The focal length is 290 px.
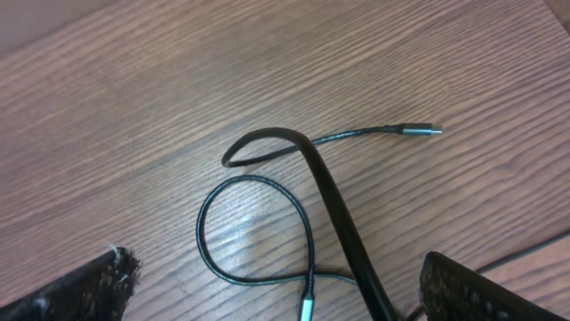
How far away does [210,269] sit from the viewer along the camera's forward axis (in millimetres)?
241

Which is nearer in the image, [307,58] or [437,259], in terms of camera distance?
[437,259]

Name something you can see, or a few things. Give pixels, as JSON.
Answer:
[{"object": "thicker-looking black strand", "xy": [343, 222]}]

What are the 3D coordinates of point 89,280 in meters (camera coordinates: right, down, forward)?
(-0.048, 0.030, 0.071)

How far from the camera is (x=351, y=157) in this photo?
10.05 inches

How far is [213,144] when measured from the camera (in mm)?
260

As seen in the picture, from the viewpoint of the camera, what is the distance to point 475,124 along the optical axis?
10.14 inches

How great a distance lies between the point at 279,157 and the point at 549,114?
0.806 ft

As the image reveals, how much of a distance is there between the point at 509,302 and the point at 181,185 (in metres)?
0.24

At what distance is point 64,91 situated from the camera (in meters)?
0.27

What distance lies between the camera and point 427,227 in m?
0.24

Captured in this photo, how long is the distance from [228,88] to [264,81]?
0.111 feet

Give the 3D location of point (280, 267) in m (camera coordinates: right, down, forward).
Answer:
(-0.002, 0.090, 0.242)

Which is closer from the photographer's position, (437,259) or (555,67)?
(437,259)

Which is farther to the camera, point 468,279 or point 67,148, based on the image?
point 67,148

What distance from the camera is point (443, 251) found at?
24.1 cm

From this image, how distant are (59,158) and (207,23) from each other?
18.6 centimetres

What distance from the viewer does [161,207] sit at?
0.25m
